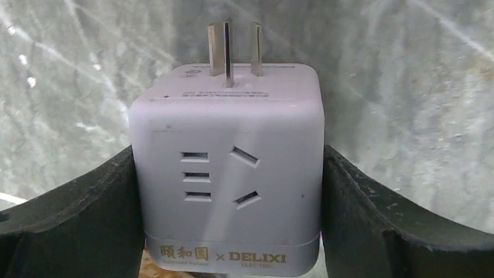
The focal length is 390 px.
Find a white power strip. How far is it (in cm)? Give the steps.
Pixel: (227, 119)
Opposite edges: (133, 149), (322, 149)
Apparent size = 322 - 133 = 189 px
Real size ≈ 5.4 cm
Depth = focal length × real size / apparent size = 390 × 5.4 / 189 = 11.1 cm
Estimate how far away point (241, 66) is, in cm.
14.6
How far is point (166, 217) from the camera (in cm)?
11.8
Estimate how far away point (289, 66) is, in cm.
14.6
